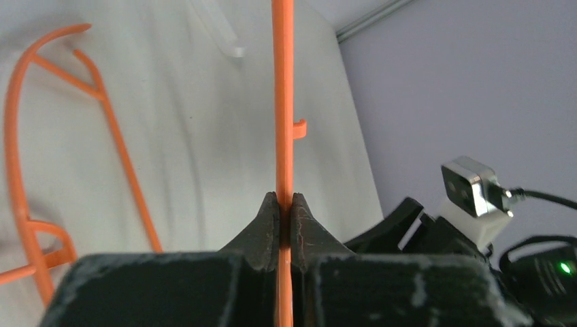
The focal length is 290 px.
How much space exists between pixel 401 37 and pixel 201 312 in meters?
0.931

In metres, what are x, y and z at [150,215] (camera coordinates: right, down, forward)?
(-0.134, 0.049, 0.280)

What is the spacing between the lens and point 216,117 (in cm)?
38.8

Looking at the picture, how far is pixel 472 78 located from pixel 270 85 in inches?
20.74

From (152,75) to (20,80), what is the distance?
122 millimetres

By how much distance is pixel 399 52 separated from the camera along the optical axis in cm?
82.2

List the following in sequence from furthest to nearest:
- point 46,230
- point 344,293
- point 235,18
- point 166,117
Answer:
1. point 235,18
2. point 166,117
3. point 46,230
4. point 344,293

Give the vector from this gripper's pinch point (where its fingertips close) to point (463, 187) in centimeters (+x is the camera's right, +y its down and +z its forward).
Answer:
(14.7, 0.2, 9.4)

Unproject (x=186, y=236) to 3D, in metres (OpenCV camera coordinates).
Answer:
(-0.108, 0.074, 0.304)

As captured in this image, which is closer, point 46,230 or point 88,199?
point 46,230

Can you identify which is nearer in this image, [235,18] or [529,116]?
[235,18]

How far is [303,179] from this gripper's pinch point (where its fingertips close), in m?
0.361

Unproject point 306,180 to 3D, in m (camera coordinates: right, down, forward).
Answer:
(0.029, 0.029, 0.517)

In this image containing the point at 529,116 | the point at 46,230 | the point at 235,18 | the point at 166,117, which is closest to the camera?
the point at 46,230

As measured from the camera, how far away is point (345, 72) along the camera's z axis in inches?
33.76

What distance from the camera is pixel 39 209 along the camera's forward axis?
0.215m

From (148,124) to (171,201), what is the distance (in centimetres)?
8.5

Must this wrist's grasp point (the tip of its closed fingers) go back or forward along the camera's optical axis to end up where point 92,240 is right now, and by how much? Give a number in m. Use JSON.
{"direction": "forward", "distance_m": 0.086}

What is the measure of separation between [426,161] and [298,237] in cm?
76.0

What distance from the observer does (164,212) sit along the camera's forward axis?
0.959 feet

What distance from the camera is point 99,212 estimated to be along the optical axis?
0.805ft

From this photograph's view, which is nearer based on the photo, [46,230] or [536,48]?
[46,230]

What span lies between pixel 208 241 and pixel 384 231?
18.7 cm

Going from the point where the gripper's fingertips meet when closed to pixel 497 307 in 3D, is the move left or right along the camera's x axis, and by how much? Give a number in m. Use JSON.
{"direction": "right", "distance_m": 0.024}

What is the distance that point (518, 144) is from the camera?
650mm

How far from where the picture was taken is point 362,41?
0.892 m

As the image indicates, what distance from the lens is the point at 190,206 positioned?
0.318m
